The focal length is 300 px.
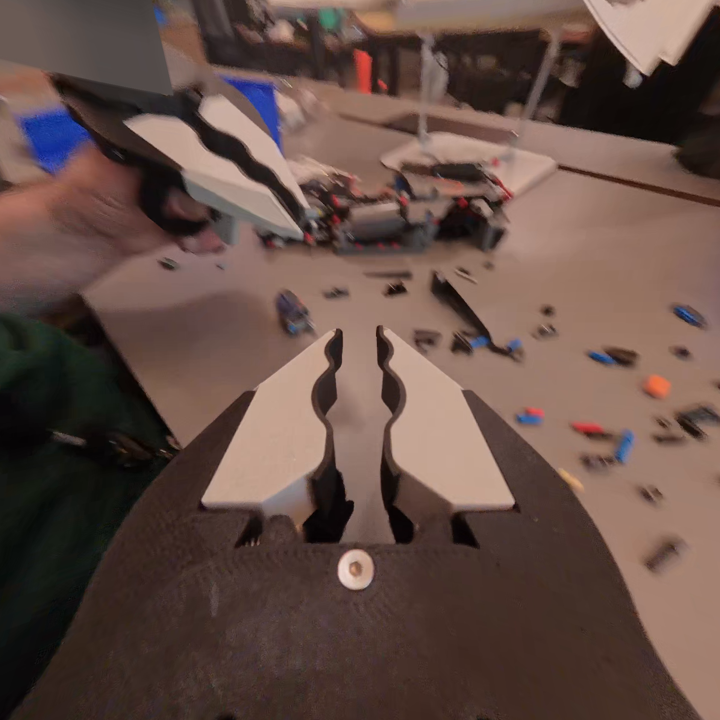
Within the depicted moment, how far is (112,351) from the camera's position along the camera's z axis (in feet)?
0.943

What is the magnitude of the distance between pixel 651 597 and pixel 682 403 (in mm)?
132

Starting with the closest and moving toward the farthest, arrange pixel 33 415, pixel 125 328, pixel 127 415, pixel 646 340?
pixel 33 415 < pixel 127 415 < pixel 646 340 < pixel 125 328

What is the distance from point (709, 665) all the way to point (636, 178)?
20.26 inches

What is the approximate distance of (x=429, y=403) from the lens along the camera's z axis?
89mm

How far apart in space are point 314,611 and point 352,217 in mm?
329

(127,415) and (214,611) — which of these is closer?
(214,611)

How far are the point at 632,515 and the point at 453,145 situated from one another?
56.3cm

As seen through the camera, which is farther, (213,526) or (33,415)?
(33,415)

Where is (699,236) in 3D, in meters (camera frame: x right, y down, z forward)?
(0.361, -0.131, 0.320)

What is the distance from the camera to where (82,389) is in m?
0.193

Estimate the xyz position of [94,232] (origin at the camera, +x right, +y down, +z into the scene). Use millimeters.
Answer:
(-203, -98, 233)

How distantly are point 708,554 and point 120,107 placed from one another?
389 millimetres

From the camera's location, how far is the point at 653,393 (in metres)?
0.211

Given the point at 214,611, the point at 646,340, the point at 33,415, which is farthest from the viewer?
the point at 646,340

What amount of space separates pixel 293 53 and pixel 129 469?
308.2cm

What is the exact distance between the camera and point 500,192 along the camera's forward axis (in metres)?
0.305

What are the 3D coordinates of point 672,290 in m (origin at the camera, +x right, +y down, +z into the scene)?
(0.284, -0.063, 0.274)

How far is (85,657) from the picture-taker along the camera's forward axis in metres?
0.043

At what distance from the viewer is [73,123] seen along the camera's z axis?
1.495 feet

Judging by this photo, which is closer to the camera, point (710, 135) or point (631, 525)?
point (631, 525)

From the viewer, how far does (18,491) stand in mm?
138

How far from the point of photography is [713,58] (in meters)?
0.674
